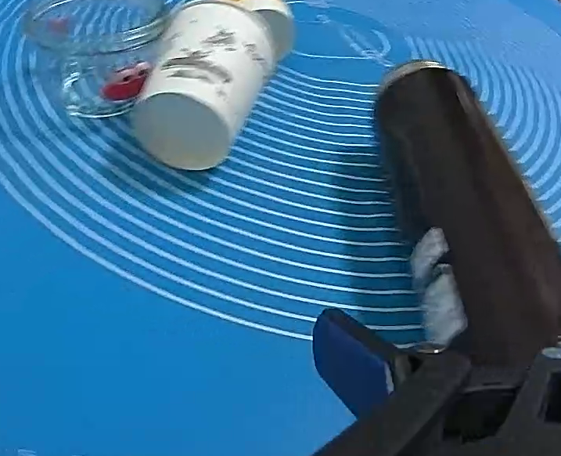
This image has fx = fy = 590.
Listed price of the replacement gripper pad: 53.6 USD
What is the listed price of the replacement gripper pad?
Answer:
The listed price of the replacement gripper pad is 53.6 USD.
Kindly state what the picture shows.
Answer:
The picture shows a robotic gripper near a dark cylindrical object, with a white cup and a clear glass container on a blue surface with curved lines.
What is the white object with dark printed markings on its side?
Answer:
It is a paper cup.
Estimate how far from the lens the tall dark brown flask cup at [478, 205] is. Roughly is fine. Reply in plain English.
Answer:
In camera coordinates, the tall dark brown flask cup at [478, 205] has a depth of 232 mm.
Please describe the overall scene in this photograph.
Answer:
Several containers rest on a bright blue surface patterned with thin, pale curved lines. A white paper cup lies near a clear glass container with something red visible at it, and a dark cylindrical object lies on the right. Parts of a dark gripper, one with a blue pad, appear at the lower right.
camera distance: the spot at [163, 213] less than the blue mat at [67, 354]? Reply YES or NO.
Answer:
NO
